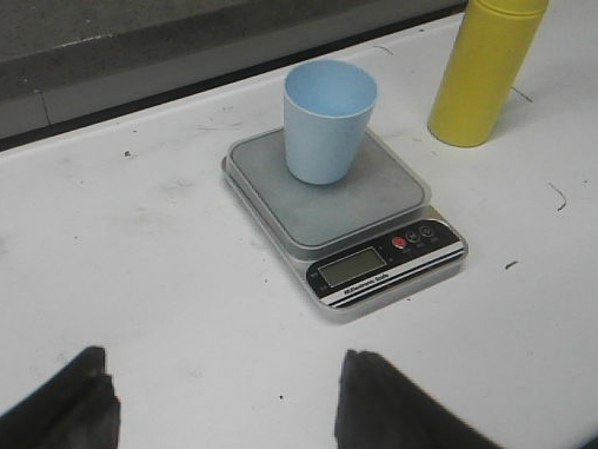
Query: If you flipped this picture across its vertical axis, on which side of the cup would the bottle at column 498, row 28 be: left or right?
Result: left
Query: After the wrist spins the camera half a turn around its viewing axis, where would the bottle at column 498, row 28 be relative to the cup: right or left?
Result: left
